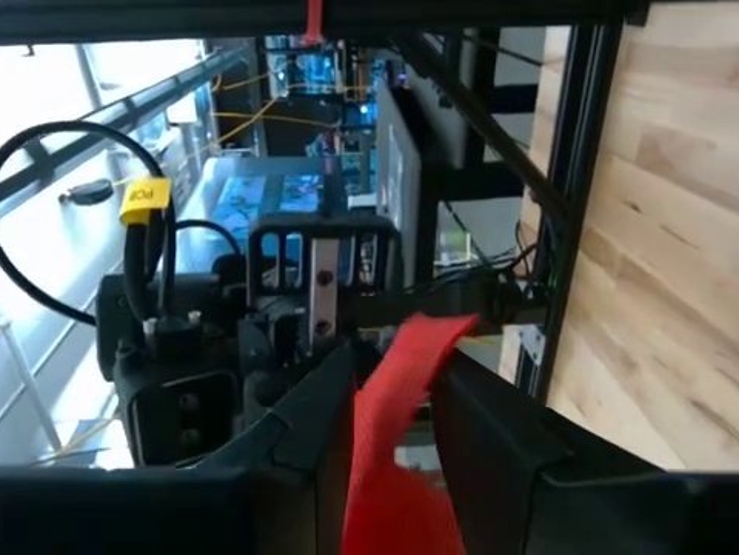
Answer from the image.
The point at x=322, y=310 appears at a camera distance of 18.8 centimeters.
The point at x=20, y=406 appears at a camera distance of 289.4 centimeters.
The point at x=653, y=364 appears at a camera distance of 49.8 centimeters.
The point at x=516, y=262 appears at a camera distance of 71.4 centimeters.
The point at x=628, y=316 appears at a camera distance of 53.5 centimeters.
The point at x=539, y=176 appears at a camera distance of 58.6 centimeters.
